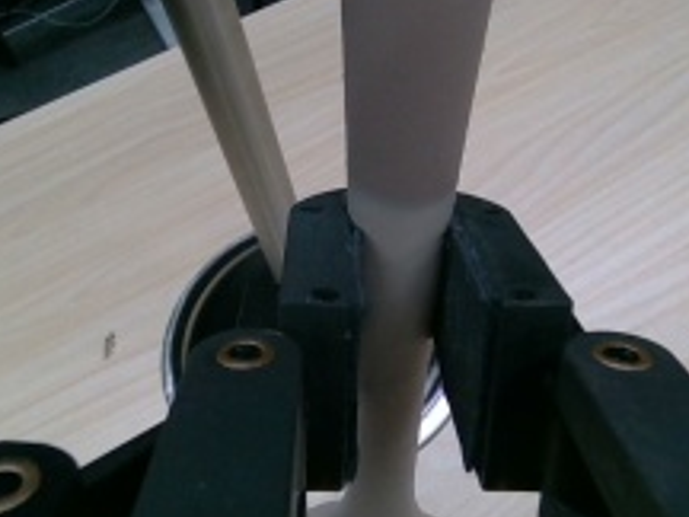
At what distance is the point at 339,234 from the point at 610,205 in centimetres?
28.7

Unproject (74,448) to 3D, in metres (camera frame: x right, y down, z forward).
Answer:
(-0.122, 0.086, 0.313)

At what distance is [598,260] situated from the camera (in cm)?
32.8

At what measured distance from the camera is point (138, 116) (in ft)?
1.487

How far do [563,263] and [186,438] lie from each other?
293 mm

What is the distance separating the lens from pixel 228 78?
0.666ft

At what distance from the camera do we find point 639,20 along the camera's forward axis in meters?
0.433

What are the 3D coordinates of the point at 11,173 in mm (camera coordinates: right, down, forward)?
(-211, -53, 437)

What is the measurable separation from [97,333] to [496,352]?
30.6 centimetres

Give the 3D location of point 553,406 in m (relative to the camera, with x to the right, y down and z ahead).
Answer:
(0.024, 0.017, 0.080)

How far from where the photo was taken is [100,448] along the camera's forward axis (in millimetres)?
311

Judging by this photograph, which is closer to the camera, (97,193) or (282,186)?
(282,186)

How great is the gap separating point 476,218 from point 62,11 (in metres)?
1.930

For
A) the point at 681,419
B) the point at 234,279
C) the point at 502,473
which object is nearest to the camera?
the point at 681,419

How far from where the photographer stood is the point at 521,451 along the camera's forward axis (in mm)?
85

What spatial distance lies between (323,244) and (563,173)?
30.0cm

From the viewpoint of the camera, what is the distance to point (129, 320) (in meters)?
0.353

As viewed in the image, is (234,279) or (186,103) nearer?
(234,279)

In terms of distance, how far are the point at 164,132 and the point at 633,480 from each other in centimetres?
41.6

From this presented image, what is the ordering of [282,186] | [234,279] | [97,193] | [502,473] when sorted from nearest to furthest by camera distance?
1. [502,473]
2. [282,186]
3. [234,279]
4. [97,193]

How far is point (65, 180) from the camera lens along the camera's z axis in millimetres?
425

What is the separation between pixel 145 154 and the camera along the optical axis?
0.429 m

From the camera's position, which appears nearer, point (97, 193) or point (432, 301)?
point (432, 301)
